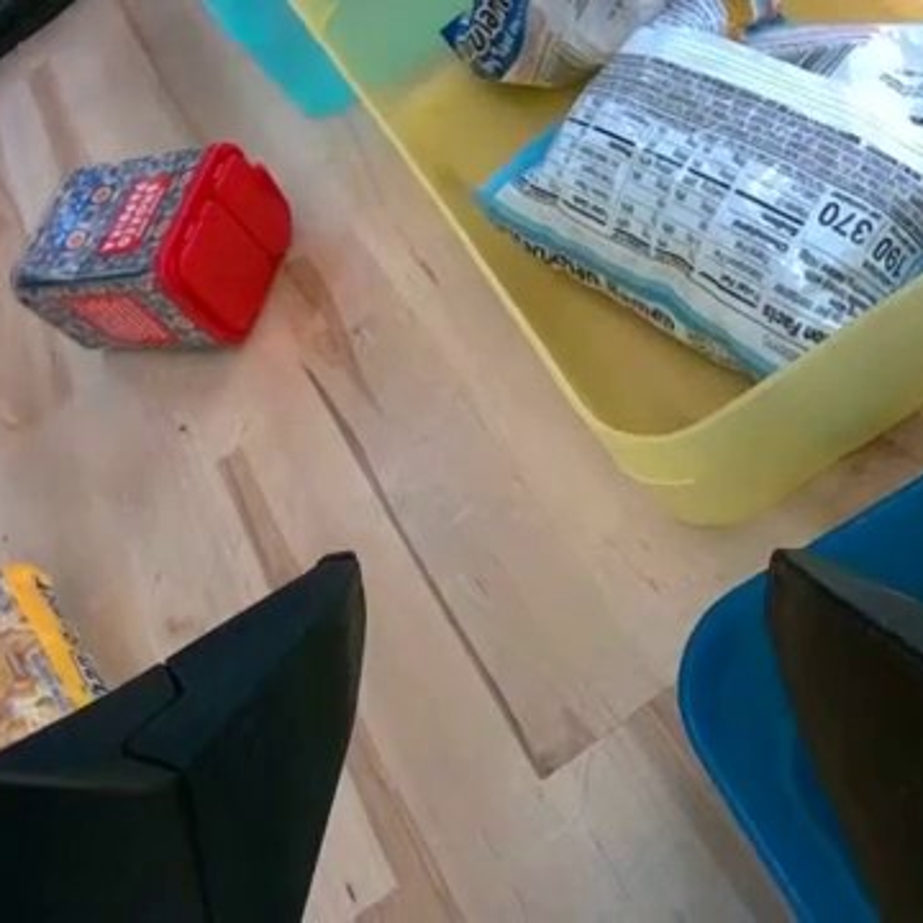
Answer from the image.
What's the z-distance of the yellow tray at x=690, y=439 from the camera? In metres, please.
0.159 m
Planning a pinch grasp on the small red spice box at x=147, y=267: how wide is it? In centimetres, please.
9.6 cm
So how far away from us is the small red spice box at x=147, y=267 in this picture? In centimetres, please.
28.1 cm
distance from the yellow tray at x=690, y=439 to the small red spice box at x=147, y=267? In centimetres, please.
20.7 cm
